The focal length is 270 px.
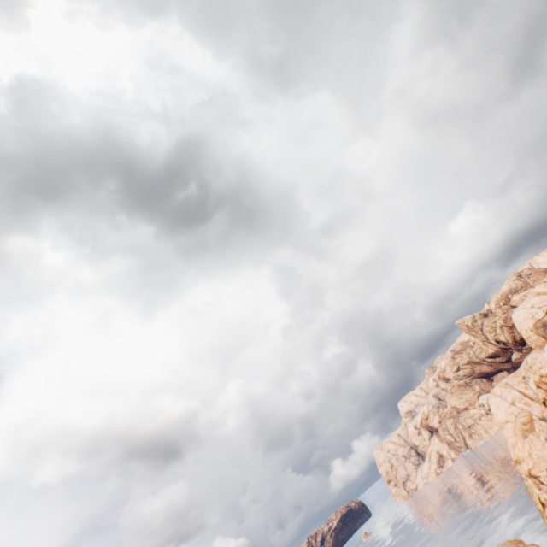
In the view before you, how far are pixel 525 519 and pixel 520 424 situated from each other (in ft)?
65.5

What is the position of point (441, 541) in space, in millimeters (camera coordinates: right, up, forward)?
(47551, -75865, 77438)

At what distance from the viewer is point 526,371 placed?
5575 centimetres

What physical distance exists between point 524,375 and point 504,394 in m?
9.09

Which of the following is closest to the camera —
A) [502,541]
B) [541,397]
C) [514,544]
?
[541,397]

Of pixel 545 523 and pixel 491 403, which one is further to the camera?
pixel 491 403

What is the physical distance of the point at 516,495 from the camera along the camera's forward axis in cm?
6850

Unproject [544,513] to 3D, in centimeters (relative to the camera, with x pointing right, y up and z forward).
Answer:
(4921, -4361, 4975)

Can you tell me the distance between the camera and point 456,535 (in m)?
73.8

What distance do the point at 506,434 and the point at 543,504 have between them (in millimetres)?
12807

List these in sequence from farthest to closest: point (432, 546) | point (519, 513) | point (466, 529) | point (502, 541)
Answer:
1. point (432, 546)
2. point (466, 529)
3. point (519, 513)
4. point (502, 541)

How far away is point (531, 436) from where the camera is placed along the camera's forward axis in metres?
56.6

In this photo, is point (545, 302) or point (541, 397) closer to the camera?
point (541, 397)

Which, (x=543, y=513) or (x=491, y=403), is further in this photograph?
(x=491, y=403)

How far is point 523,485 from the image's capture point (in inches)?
2756

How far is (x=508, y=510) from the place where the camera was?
65.2 metres

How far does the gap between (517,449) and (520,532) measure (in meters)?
15.0

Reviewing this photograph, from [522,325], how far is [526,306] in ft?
18.0

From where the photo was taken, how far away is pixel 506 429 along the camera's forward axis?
2410 inches

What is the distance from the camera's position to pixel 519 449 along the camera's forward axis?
58.2m

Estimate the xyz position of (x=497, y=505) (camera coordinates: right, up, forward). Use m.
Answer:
(58.34, -60.35, 71.12)

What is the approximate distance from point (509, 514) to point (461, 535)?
52.7 ft

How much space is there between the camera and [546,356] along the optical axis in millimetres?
43156
